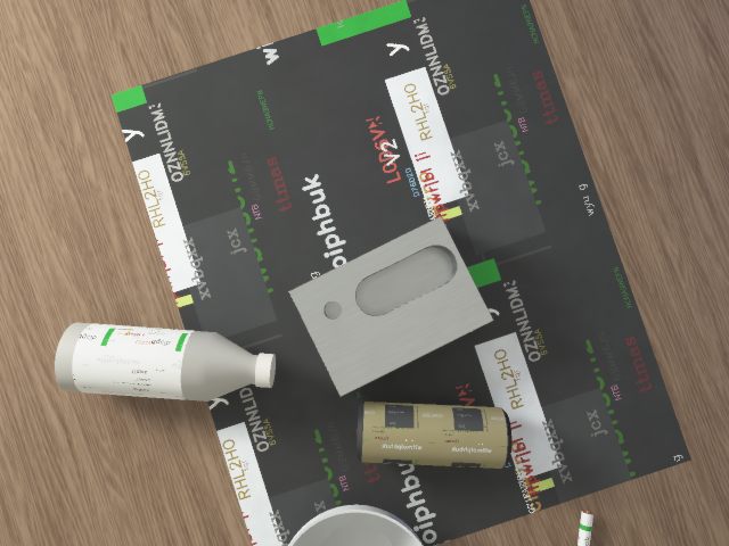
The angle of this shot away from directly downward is 3°.
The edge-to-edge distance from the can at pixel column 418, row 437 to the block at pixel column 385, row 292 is 1.6 centimeters.
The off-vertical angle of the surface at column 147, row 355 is 72°.
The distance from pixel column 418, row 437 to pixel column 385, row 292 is 13.0 centimeters.
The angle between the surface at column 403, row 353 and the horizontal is 0°.
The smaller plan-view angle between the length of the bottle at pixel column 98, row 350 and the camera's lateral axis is 4°.
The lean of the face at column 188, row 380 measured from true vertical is 72°.
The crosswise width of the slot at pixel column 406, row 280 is 3.7 centimeters.
